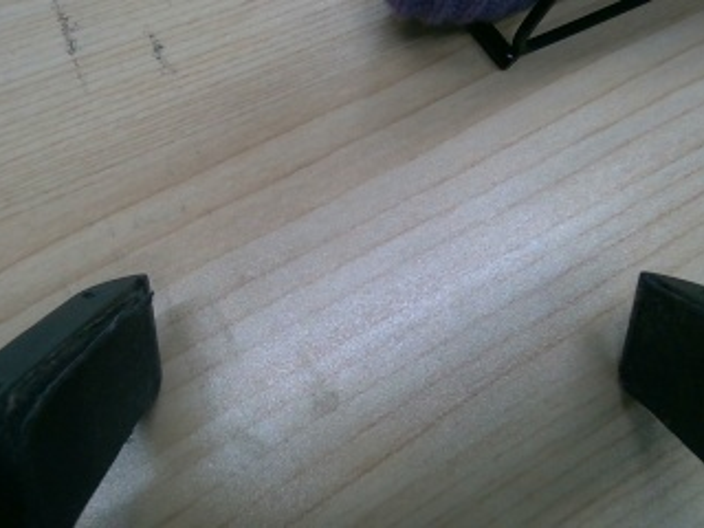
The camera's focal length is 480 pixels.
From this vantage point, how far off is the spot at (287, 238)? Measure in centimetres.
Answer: It's about 10.7 cm away.
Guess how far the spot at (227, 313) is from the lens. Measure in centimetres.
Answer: Roughly 10.1 cm.
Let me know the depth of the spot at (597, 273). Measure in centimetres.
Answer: 10.5 cm from the camera.
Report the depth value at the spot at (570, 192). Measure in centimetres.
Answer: I'd estimate 11.2 cm.
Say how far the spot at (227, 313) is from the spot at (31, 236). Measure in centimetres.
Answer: Around 5.0 cm.
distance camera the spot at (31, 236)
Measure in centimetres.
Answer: Roughly 10.6 cm.
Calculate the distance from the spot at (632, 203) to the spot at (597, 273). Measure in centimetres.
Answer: About 2.1 cm, straight-line.
